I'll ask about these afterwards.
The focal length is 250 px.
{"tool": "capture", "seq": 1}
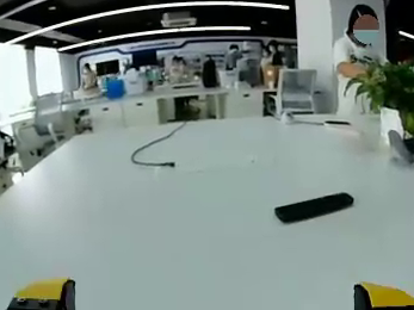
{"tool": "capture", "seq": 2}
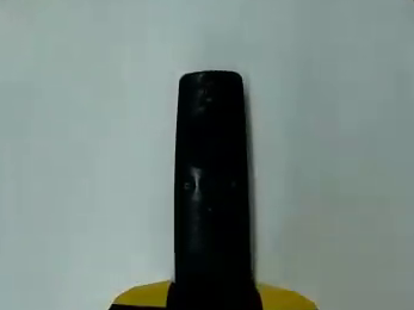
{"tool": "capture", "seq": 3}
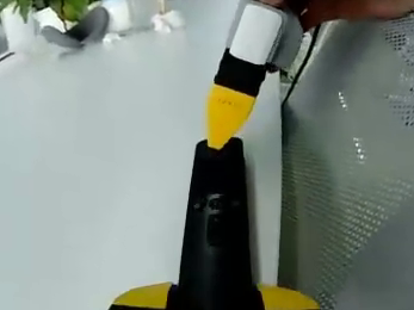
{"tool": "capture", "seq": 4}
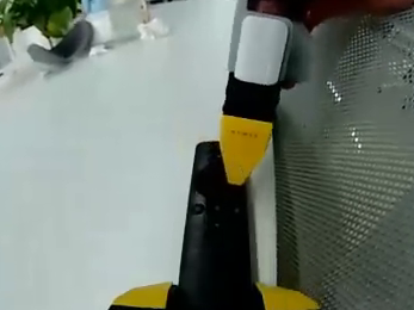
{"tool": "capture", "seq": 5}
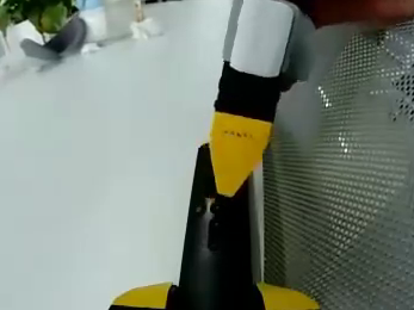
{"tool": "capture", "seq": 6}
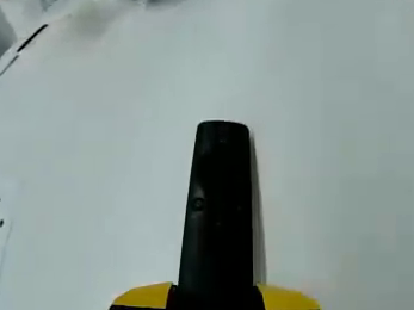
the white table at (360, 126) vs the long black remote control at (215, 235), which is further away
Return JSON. {"value": "white table"}
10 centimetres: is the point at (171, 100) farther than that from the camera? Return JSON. {"value": true}
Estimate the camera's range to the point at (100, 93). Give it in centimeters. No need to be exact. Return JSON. {"value_cm": 26}
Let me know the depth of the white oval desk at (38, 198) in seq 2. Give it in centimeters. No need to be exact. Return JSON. {"value_cm": 14}
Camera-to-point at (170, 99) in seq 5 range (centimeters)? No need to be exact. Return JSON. {"value_cm": 28}
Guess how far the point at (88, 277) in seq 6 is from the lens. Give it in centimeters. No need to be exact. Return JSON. {"value_cm": 15}
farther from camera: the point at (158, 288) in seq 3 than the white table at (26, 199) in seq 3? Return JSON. {"value": false}
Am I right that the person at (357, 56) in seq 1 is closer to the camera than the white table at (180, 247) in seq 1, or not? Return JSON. {"value": false}
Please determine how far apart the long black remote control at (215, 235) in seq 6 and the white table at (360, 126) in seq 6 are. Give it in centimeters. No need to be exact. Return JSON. {"value_cm": 13}
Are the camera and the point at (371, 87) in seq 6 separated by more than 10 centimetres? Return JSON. {"value": true}
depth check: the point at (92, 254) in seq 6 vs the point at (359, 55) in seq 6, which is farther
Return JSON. {"value": "point at (359, 55) in seq 6"}
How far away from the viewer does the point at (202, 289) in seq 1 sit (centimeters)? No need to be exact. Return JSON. {"value_cm": 26}
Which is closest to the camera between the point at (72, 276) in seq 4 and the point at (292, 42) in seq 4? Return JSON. {"value": "point at (292, 42) in seq 4"}
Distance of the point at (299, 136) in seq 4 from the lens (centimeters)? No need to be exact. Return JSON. {"value_cm": 20}
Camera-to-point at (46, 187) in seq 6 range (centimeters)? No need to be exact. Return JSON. {"value_cm": 21}
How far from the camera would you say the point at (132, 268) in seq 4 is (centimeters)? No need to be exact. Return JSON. {"value_cm": 14}
